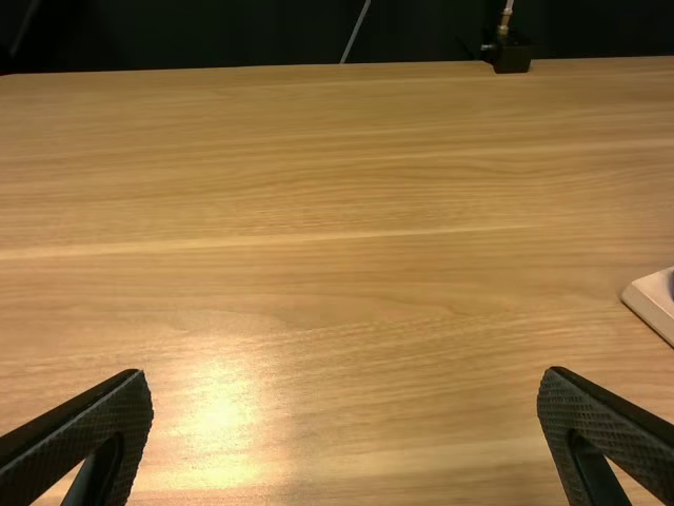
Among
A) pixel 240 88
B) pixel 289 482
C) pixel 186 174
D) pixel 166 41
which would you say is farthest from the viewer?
pixel 166 41

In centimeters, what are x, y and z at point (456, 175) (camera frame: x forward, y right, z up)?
(37.0, 10.4, 6.8)

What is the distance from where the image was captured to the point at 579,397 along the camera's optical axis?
0.230 ft

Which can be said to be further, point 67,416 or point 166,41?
point 166,41

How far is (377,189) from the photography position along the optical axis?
355 mm

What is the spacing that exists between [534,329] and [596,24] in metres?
0.57

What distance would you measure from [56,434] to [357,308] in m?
0.21

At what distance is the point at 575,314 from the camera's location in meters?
0.26

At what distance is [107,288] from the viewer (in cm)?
27.3

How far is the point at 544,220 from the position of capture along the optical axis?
0.33m

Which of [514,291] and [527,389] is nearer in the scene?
[527,389]

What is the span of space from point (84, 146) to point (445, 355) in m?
0.40

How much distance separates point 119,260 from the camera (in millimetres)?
292

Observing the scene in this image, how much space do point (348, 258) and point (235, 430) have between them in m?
0.14

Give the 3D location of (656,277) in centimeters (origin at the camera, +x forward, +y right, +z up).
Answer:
(25.4, 19.7, -1.7)

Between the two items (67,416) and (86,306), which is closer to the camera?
(67,416)

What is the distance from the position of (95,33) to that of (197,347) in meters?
0.53

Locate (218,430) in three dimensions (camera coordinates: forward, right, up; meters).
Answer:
(0.206, -0.061, -0.090)

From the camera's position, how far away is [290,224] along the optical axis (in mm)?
321

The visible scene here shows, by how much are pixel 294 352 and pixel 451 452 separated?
98mm

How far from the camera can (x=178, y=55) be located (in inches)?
22.73

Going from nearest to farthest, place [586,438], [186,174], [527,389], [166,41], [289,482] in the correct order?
[586,438]
[289,482]
[527,389]
[186,174]
[166,41]

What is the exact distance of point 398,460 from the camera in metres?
0.20
